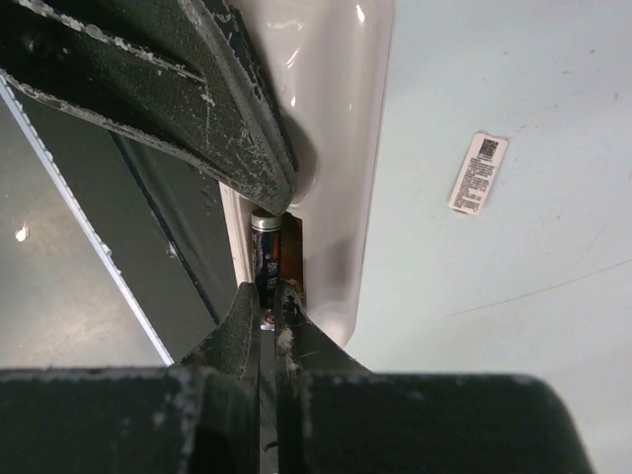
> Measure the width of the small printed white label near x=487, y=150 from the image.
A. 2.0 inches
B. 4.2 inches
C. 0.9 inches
C. 0.9 inches
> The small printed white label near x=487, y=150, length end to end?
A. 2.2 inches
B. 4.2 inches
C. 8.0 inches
A. 2.2 inches
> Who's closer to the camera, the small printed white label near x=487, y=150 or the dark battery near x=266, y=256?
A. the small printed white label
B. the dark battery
B. the dark battery
